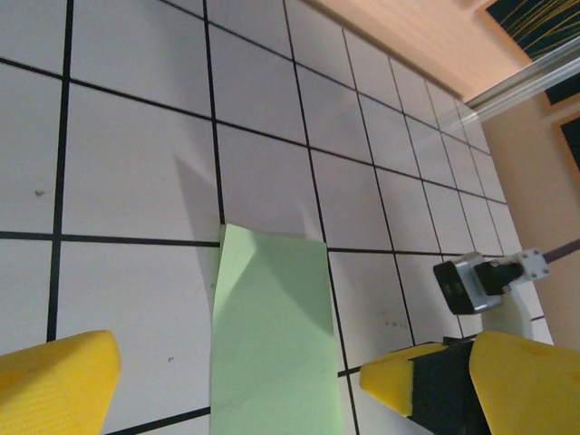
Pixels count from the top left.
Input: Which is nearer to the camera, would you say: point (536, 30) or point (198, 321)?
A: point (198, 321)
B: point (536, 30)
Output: A: point (198, 321)
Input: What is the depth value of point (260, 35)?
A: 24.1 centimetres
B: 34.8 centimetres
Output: B: 34.8 centimetres
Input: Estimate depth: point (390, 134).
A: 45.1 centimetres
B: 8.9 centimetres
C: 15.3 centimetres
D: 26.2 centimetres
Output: A: 45.1 centimetres
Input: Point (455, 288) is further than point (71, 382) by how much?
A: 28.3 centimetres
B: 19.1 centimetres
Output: B: 19.1 centimetres
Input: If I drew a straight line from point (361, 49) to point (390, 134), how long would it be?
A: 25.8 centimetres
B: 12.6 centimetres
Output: B: 12.6 centimetres
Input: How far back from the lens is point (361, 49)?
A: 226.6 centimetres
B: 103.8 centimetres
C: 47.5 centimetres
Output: C: 47.5 centimetres
